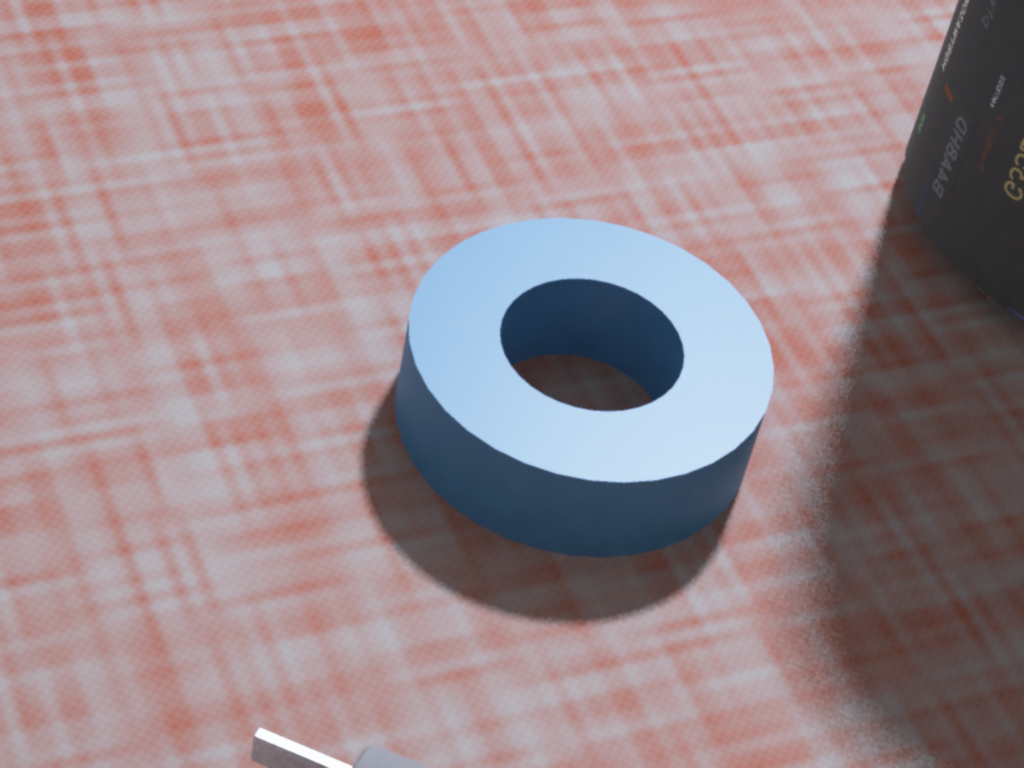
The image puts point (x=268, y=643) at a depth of 15 inches.
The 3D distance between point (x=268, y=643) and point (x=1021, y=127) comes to 6 inches.
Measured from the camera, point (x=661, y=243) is 17 inches away.
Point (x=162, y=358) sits 17 inches from the camera.
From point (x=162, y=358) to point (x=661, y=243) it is 4 inches.
